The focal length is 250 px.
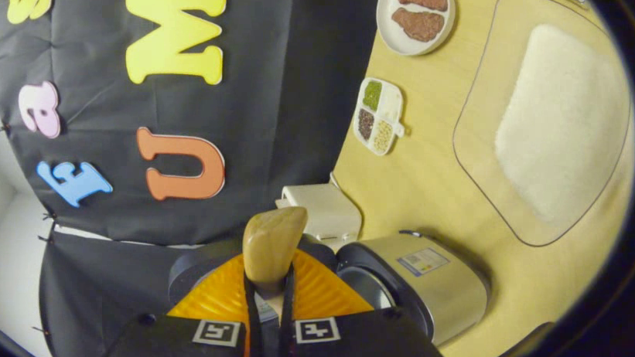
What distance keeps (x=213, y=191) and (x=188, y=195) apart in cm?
10.0

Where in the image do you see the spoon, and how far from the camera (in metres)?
(272,244), 0.111 metres

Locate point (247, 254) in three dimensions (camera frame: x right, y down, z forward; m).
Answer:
(-0.031, 0.042, 0.108)

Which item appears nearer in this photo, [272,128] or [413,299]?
[413,299]

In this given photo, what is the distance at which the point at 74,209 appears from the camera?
651mm

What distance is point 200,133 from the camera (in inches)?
26.03

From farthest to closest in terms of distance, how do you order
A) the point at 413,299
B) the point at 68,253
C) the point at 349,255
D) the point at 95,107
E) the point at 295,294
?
the point at 68,253, the point at 95,107, the point at 349,255, the point at 413,299, the point at 295,294

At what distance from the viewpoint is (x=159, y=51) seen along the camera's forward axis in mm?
475

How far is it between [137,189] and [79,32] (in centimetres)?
66.6

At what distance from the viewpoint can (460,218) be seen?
1.176 ft

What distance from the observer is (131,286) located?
74.6cm

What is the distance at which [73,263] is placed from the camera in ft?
2.041

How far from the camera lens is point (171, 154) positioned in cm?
68.3

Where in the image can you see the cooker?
[425, 283]

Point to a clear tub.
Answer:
(483, 132)

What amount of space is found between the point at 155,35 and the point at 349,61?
1.816ft

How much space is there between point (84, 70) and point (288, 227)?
80.3cm

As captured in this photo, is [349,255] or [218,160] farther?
[218,160]

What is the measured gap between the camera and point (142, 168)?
675mm

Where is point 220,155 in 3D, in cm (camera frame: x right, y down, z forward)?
(-29.9, -7.8, 72.2)

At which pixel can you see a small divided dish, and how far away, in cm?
[379,115], 54.9 cm

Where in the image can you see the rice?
(561, 120)
